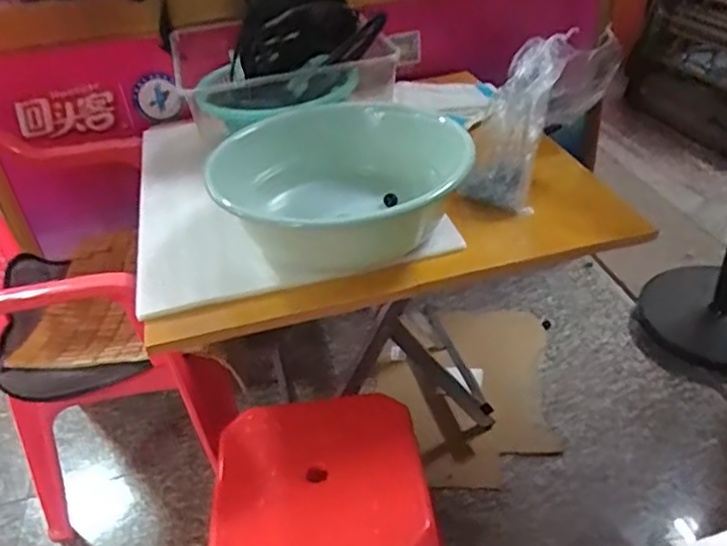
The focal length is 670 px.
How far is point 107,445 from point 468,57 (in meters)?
1.055

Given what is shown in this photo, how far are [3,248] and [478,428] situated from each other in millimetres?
880

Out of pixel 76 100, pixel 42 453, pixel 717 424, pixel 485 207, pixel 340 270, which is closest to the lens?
pixel 340 270

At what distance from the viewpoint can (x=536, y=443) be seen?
1162 mm

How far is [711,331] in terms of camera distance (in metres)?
1.289

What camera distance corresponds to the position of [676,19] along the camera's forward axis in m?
2.206

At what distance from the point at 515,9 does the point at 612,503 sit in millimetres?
929

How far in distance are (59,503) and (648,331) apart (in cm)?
115.0

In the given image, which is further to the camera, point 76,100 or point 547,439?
point 76,100

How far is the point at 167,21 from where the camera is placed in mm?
1227

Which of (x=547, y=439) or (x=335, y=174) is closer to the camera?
(x=335, y=174)

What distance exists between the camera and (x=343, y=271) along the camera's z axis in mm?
758

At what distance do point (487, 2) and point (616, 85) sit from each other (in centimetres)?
123.4

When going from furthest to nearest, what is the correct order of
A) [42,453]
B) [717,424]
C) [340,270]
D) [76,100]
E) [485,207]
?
[76,100]
[717,424]
[42,453]
[485,207]
[340,270]

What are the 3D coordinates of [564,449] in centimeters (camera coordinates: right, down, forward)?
(34.9, 30.7, 116.0)

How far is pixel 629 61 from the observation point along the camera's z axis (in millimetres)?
2312

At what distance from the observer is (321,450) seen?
0.811 meters

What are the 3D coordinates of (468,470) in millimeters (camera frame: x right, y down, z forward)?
(177, 332, 1120)

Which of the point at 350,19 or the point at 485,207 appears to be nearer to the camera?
the point at 485,207

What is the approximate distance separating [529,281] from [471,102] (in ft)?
1.833

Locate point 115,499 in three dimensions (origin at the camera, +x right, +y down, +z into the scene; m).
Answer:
(-0.437, 0.399, 1.173)

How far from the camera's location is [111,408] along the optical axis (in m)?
1.367

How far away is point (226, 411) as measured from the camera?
981 mm
